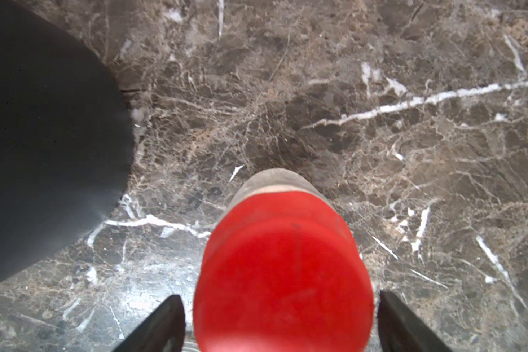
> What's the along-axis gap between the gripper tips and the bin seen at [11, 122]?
3.9 cm or so.
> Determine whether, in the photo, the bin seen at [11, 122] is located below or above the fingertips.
The bin seen at [11, 122] appears above the fingertips in the photo.
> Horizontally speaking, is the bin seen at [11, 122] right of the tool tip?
no
